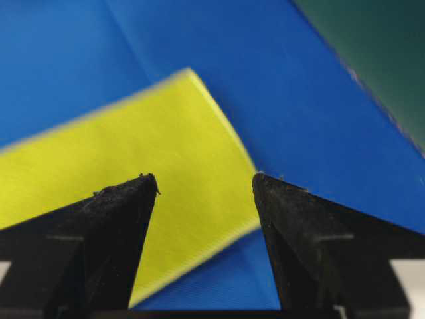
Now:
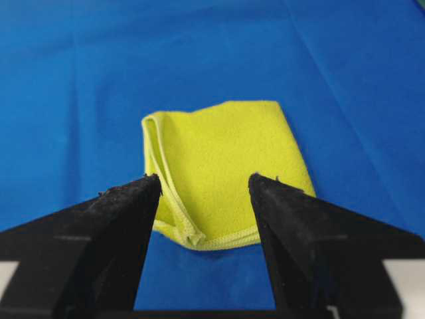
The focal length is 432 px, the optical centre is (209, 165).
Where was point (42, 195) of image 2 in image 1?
out of view
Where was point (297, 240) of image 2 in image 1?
on the gripper
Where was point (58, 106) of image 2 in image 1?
out of view
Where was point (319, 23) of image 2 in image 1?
[146, 11]
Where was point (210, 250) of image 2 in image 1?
out of view
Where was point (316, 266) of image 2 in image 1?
on the gripper
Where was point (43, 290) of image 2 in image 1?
on the gripper
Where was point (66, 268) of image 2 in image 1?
on the gripper
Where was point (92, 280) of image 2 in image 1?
on the gripper
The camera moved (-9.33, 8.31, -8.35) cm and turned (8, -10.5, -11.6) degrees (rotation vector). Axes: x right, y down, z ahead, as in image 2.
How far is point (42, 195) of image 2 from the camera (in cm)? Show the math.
Match in image 1: out of view, so can't triangulate
Estimated depth ≈ 40.3 cm
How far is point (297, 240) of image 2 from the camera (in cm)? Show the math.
Match in image 1: it moves with the camera, so can't triangulate
Estimated depth ≈ 9.4 cm
